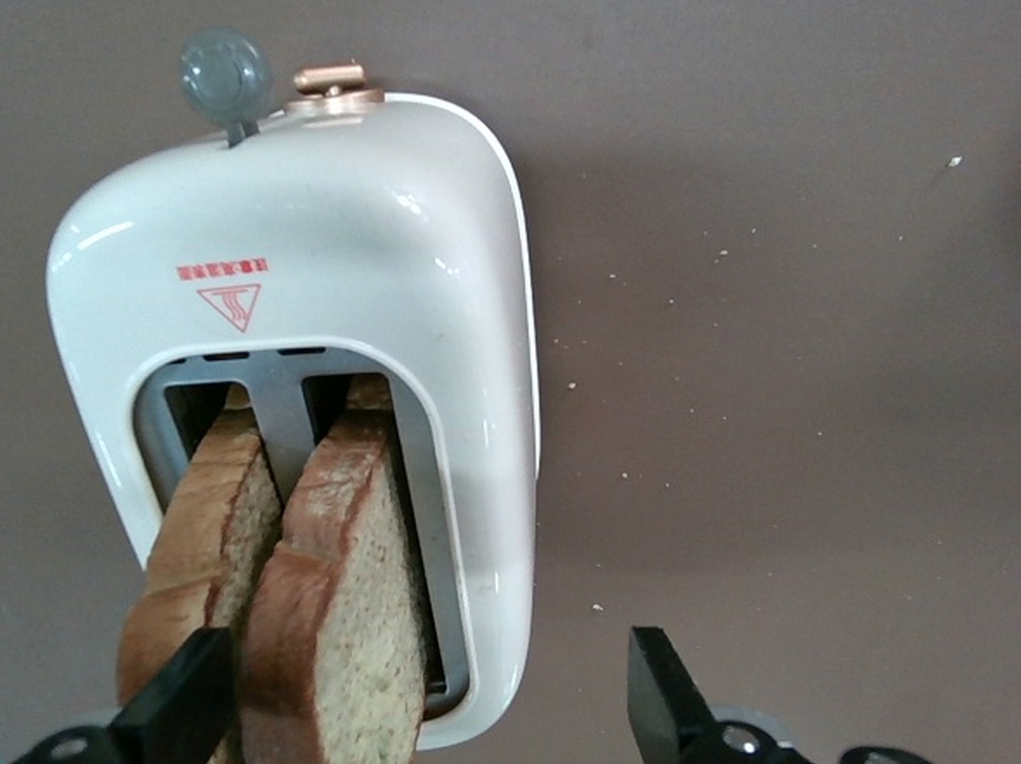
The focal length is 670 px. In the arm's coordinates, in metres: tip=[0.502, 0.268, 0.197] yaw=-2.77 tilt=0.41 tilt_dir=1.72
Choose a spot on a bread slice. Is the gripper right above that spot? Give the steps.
Bread slice: pixel (333, 683)
Spot straight below the gripper: (453, 528)
Offset right in the picture ~ -0.023 m
Offset up in the picture ~ -0.004 m
Picture right, in the arm's axes = (cos(yaw), sin(yaw)) = (cos(-2.77), sin(-2.77)) = (-0.932, -0.363)
Picture up, in the arm's axes = (-sin(yaw), cos(yaw)) = (0.363, -0.932)
Move = offset right * picture right + offset up * picture up = -0.023 * (-0.932, -0.363) + (-0.004) * (0.363, -0.932) = (0.020, 0.012) m
New position = tip + move = (0.502, 0.268) + (0.020, 0.012) = (0.522, 0.280) m
Distance to move = sqrt(0.020**2 + 0.012**2) = 0.023 m
Lined up (within 0.02 m)? 0.023 >= 0.02, so no
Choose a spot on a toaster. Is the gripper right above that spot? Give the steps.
Toaster: pixel (333, 239)
Spot straight below the gripper: (453, 528)
Offset right in the picture ~ -0.027 m
Offset up in the picture ~ 0.087 m
Picture right, in the arm's axes = (cos(yaw), sin(yaw)) = (cos(-2.77), sin(-2.77)) = (-0.932, -0.363)
Picture up, in the arm's axes = (-sin(yaw), cos(yaw)) = (0.363, -0.932)
Move = offset right * picture right + offset up * picture up = -0.027 * (-0.932, -0.363) + 0.087 * (0.363, -0.932) = (0.057, -0.071) m
New position = tip + move = (0.502, 0.268) + (0.057, -0.071) = (0.559, 0.197) m
Distance to move = sqrt(0.057**2 + (-0.071)**2) = 0.091 m
Lined up (within 0.02 m)? 0.091 >= 0.02, so no
